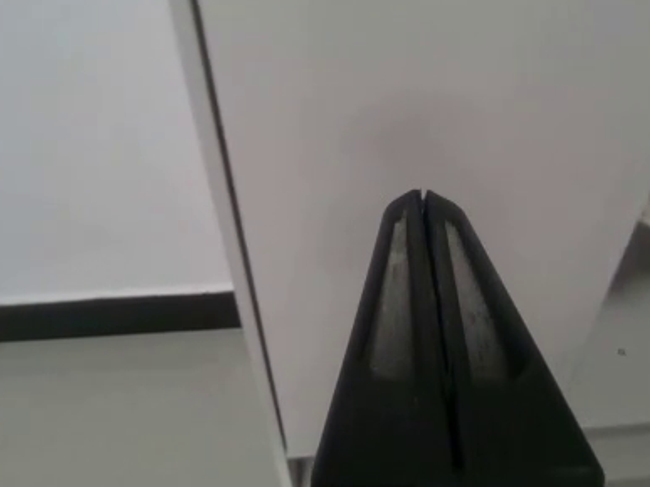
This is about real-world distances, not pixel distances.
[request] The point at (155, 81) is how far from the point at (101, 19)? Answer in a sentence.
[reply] Between the point at (101, 19) and the point at (155, 81), the distance is 6.3 cm.
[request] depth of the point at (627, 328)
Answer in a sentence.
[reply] In camera coordinates, the point at (627, 328) has a depth of 54.8 cm.
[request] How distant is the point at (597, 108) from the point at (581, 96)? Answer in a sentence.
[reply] Measured in 3D, the distance from the point at (581, 96) to the point at (597, 108) is 1.2 cm.
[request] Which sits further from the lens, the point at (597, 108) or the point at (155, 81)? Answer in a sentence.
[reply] Of the pair the point at (155, 81) and the point at (597, 108), the one farther out is the point at (155, 81).
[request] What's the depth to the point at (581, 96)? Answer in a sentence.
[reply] The camera depth at the point at (581, 96) is 24.2 cm.
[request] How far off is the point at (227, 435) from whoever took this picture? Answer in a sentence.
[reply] The camera is separated from the point at (227, 435) by 63.3 cm.
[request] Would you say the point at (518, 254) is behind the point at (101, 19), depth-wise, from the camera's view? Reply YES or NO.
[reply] NO
